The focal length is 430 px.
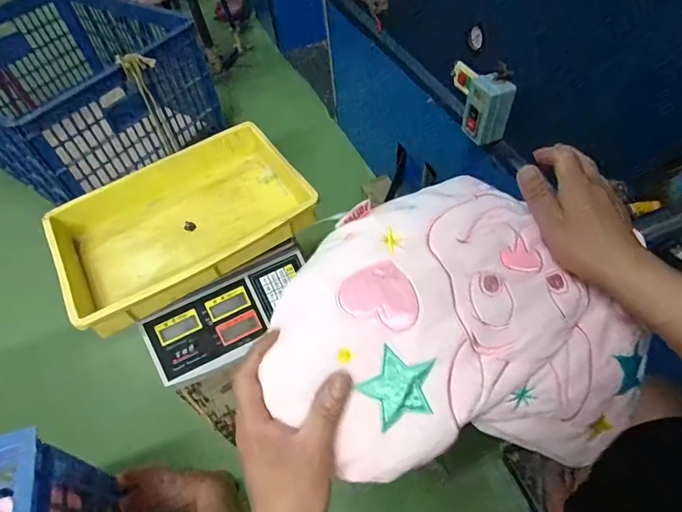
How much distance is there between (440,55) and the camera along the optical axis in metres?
0.847

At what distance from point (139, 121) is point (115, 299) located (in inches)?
38.11

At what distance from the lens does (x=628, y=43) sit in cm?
50.5

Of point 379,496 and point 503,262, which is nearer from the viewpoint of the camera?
point 503,262

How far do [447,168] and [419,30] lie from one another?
12.43 inches

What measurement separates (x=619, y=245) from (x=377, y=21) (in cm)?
86.7

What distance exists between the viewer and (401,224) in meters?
0.382

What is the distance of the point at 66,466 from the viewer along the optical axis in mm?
651

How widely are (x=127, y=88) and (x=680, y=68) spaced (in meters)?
1.342

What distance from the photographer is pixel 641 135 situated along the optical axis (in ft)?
1.748

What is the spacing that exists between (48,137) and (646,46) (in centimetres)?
134.0

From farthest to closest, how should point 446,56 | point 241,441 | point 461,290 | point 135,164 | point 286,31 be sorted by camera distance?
point 286,31, point 135,164, point 446,56, point 461,290, point 241,441

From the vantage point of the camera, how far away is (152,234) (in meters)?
0.713

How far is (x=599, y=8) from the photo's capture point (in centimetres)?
52.2

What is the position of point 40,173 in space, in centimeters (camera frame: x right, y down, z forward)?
(-97.4, -26.6, 140.1)

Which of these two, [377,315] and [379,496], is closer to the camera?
[377,315]

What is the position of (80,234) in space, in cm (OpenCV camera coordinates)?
(-42.0, -3.5, 69.9)

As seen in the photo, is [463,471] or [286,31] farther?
[286,31]

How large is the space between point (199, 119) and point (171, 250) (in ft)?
3.499

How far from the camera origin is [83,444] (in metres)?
2.068

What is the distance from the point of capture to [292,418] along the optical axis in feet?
1.087

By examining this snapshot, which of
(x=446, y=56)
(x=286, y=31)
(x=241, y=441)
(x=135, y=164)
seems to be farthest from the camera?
(x=286, y=31)

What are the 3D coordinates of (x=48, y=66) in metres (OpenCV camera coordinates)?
(-1.258, -0.816, 1.860)
